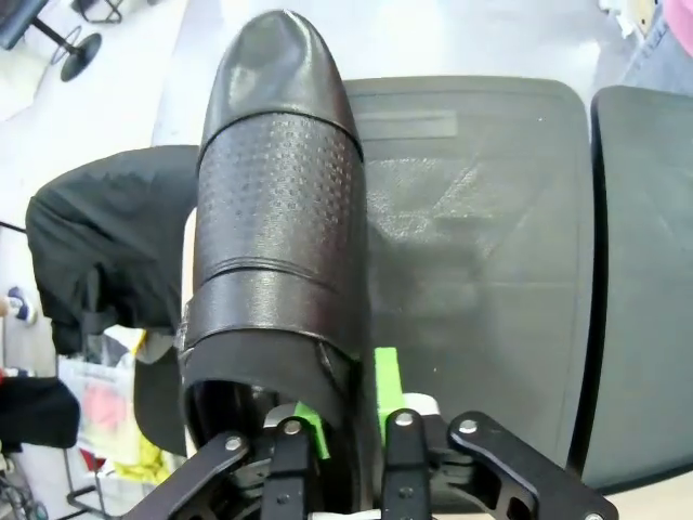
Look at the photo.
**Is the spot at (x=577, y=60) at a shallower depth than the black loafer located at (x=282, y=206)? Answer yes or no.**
no

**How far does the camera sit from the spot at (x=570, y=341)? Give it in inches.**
7.3 in

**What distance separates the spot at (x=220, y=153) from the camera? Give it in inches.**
6.1 in

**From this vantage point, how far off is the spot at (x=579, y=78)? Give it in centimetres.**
112.4 cm

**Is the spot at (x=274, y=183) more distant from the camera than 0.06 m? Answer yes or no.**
yes

